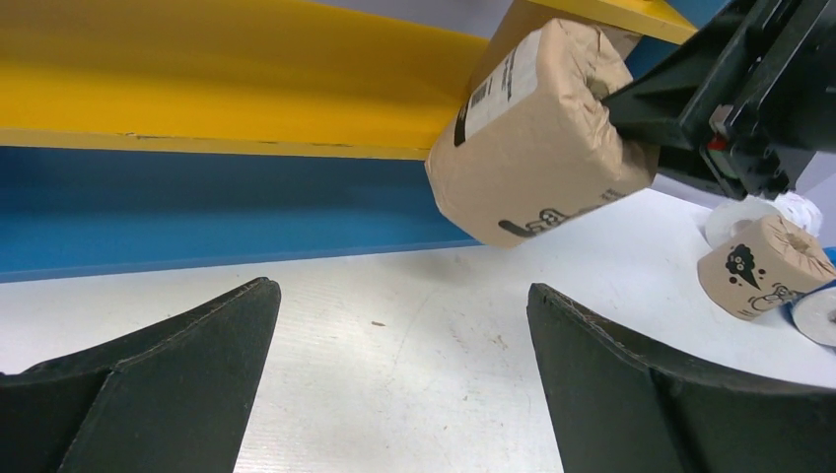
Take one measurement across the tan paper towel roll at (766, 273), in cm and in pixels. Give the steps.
Actual size ≈ 10.4 cm
Edges: (743, 230), (782, 303)
Size in the image = √((782 - 743)² + (303 - 230)²) = 83 px
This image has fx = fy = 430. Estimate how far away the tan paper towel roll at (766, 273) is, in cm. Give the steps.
Distance = focal length × actual size / size in the image = 430 × 10.4 / 83 = 53.9 cm
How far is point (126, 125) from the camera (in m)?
0.24
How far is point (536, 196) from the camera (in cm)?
25.9
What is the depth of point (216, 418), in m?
0.10
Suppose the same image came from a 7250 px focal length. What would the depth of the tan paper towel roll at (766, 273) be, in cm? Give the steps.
Distance = focal length × actual size / size in the image = 7250 × 10.4 / 83 = 908.4 cm
